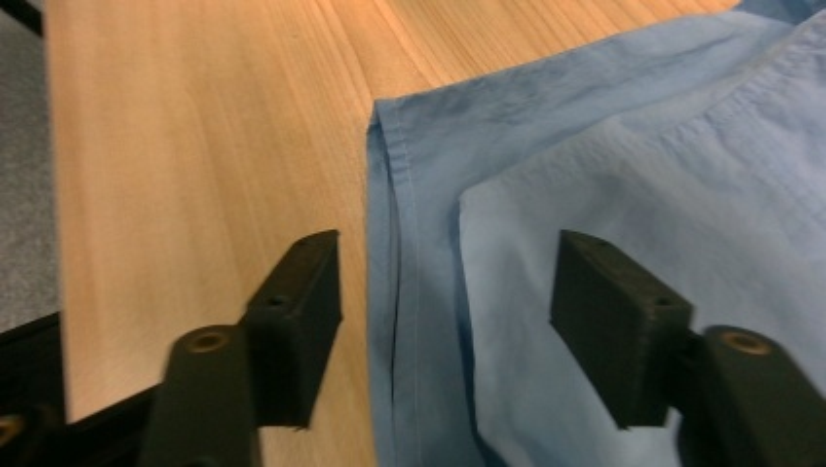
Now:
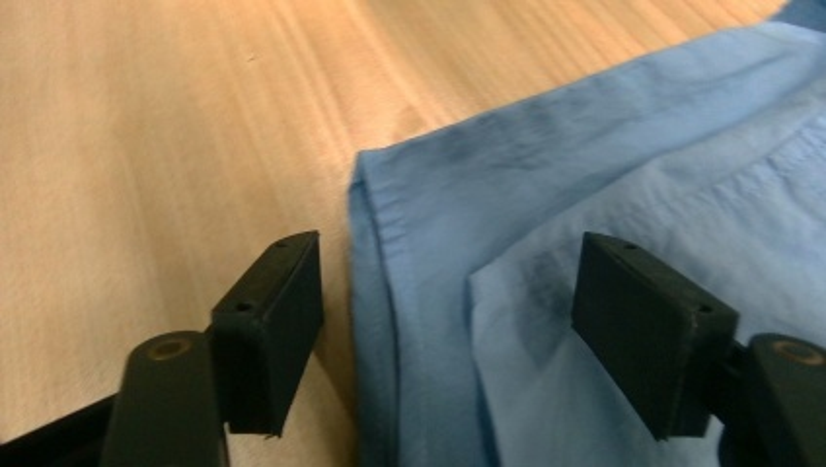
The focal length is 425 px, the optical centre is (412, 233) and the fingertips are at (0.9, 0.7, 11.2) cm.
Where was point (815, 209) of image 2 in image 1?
[740, 153]
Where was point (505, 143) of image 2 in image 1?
[494, 102]
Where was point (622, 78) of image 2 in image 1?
[593, 53]
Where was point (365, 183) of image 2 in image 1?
[380, 125]
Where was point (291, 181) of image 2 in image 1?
[324, 131]
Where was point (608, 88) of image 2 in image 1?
[582, 61]
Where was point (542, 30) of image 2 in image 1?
[535, 15]
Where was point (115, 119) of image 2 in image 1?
[188, 80]
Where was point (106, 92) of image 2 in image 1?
[181, 59]
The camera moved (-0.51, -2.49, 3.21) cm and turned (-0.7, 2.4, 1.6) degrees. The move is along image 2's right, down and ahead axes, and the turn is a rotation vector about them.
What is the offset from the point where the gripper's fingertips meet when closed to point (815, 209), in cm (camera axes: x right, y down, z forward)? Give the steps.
Same point in image 1: (740, 153)
Lens distortion: small
Without the rotation = (740, 153) rotated by (0.7, -2.4, -1.6) degrees = (711, 141)
Parallax in x = 711 - 815 = -104 px
Pixels from centre = 711 - 412 = 299 px
Depth = (focal length * move right - pixels from centre * move ahead) / parallax = (425 * (-0.51) - 299 * 3.21) / (-104) = (-216.75 - 959.79) / (-104) = -1176.54 / (-104) = 11.3 cm
Right of the camera = (x - centre x) * depth / focal length = (815 - 412) * 11.3 / 425 = 10.7 cm
Down from the camera = (y - centre y) * depth / focal length = (209 - 233) * 11.3 / 425 = -0.6 cm
From the fingertips = (right, down, depth) - fingertips = (10.7, -0.6, 11.3) - (0.9, 0.7, 11.2) = (9.8, -1.3, 0.1) cm
Is that point where the fingertips would close? no
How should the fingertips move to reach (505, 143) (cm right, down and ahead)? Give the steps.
Same point in image 1: (494, 102)
Lens distortion: small
Without the rotation = (494, 102) rotated by (0.7, -2.4, -1.6) degrees = (472, 95)
Parallax in y = 95 - 143 = -48 px
Pixels from centre = 95 - 233 = -138 px
Depth = (focal length * move down - pixels from centre * move ahead) / parallax = (425 * (-2.49) - (-138) * 3.21) / (-48) = (-1058.25 - (-442.98)) / (-48) = -615.27 / (-48) = 12.8 cm
Right of the camera = (x - centre x) * depth / focal length = (505 - 412) * 12.8 / 425 = 2.8 cm
Down from the camera = (y - centre y) * depth / focal length = (143 - 233) * 12.8 / 425 = -2.7 cm
From the fingertips = (right, down, depth) - fingertips = (2.8, -2.7, 12.8) - (0.9, 0.7, 11.2) = (1.9, -3.4, 1.6) cm
Is that point where the fingertips would close? no
